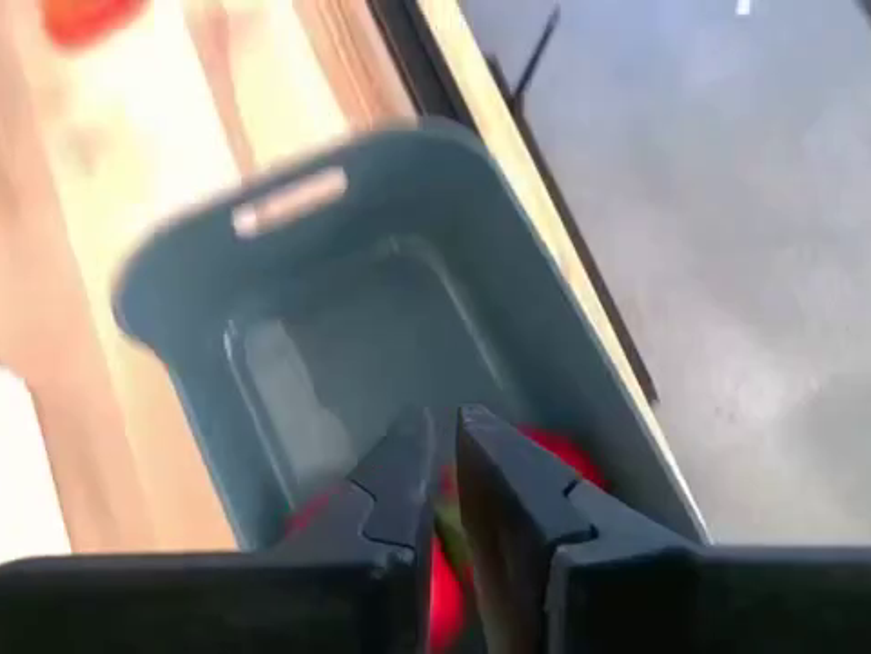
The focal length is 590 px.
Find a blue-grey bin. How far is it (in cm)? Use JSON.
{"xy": [380, 309], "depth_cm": 27.1}
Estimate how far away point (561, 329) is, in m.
0.21
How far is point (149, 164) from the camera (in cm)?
29.5
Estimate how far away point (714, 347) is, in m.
1.21
